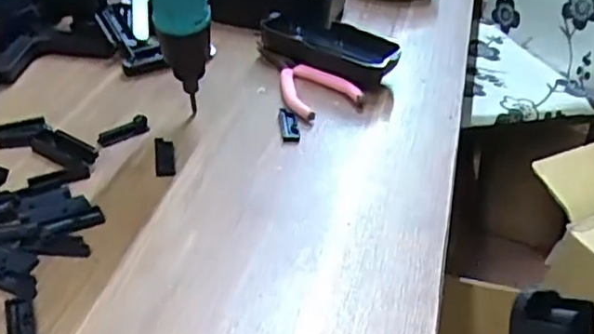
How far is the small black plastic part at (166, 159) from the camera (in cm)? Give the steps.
Edge pixels: (162, 137), (164, 177)
Real span across the line of sight: about 2.4 cm
Span in pixels = sqrt((164 - 162)^2 + (177 - 137)^2) = 40 px
Focal length: about 640 px
Distance from the camera = focal length * real span / span in pixels = 640 * 2.4 / 40 = 38.4 cm
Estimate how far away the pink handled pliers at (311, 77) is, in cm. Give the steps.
Edge pixels: (259, 52), (365, 96)
Real span across the line of sight: about 8.7 cm
Span in pixels = sqrt((365 - 259)^2 + (96 - 52)^2) = 115 px
Distance from the camera = focal length * real span / span in pixels = 640 * 8.7 / 115 = 48.4 cm
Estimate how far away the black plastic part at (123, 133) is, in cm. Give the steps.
Edge pixels: (98, 145), (147, 120)
Real span across the line of sight: about 3.6 cm
Span in pixels = sqrt((147 - 98)^2 + (145 - 120)^2) = 55 px
Distance from the camera = focal length * real span / span in pixels = 640 * 3.6 / 55 = 41.9 cm
